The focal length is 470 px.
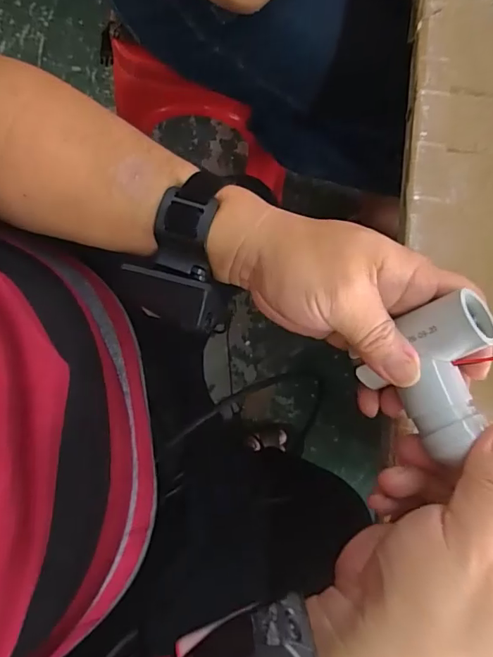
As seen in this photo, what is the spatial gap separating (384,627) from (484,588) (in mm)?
45

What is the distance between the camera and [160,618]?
17.54 inches

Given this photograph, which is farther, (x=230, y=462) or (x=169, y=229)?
(x=230, y=462)

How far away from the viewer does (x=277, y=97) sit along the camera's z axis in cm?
60.8

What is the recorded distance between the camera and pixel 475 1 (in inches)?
14.74

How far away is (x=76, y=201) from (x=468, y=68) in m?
0.319

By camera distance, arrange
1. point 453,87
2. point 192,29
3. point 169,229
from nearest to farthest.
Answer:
point 169,229
point 453,87
point 192,29

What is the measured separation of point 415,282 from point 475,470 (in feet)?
0.316

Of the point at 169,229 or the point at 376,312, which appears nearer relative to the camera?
the point at 376,312

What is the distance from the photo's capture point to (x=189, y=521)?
19.61 inches

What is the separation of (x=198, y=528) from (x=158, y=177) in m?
0.362

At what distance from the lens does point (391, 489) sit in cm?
26.5

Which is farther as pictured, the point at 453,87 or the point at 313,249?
the point at 453,87

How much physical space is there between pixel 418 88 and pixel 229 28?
0.271 meters

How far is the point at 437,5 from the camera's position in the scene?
0.371 metres

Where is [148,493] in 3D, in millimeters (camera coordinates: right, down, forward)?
(-70, 115, 344)

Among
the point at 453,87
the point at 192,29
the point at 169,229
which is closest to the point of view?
the point at 169,229

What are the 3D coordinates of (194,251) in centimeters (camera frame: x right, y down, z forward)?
(-3.3, -5.0, 29.0)

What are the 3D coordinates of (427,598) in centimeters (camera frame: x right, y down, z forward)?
(7.7, 11.3, 21.6)

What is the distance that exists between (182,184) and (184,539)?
363 millimetres

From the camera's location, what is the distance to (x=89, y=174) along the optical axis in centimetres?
27.8

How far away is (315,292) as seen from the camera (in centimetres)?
24.5

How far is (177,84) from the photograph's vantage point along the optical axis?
68.7 centimetres
